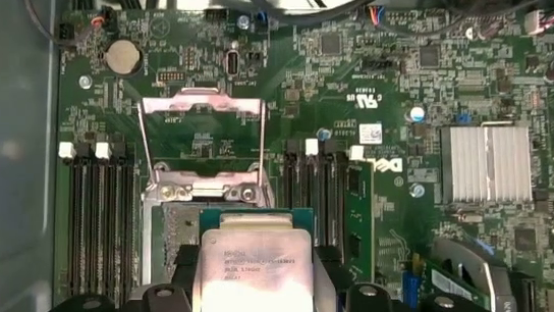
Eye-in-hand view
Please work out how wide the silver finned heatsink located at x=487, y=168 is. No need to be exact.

I'd estimate 5 centimeters.

